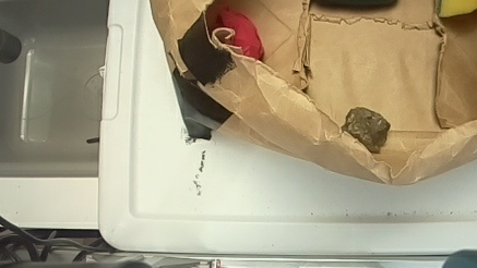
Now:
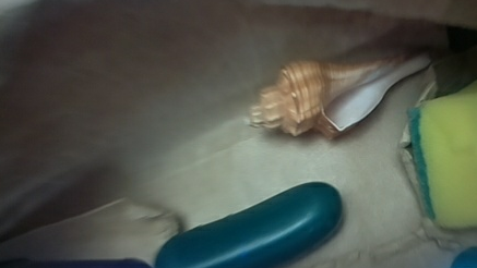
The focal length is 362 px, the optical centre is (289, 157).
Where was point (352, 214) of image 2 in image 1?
[401, 3]
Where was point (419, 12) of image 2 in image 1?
out of view
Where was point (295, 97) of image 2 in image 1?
out of view
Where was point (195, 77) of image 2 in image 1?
out of view
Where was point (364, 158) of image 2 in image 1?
out of view
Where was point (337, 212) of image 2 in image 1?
out of view
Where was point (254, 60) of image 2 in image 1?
out of view
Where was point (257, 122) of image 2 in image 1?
out of view
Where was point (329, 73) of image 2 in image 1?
out of view
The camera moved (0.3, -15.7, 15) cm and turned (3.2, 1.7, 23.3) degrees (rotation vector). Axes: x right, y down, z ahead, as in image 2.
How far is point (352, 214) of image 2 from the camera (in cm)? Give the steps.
Match in image 1: (401, 3)
Lens distortion: small
With the camera's turn undone = (401, 3) rotated by (-3.2, -1.7, -23.3) degrees = (323, -2)
Parallax in y = -2 - 214 = -216 px
Pixels from centre = -2 - 157 = -159 px
Depth = (focal length · move down - pixels from centre · move ahead) / parallax = (362 · (-15.7) - (-159) · 15) / (-216) = (-5683.4 - (-2385)) / (-216) = -3298.4 / (-216) = 15.3 cm
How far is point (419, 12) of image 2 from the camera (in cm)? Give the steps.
Match in image 1: out of view, so can't triangulate
Depth ≈ 10.6 cm
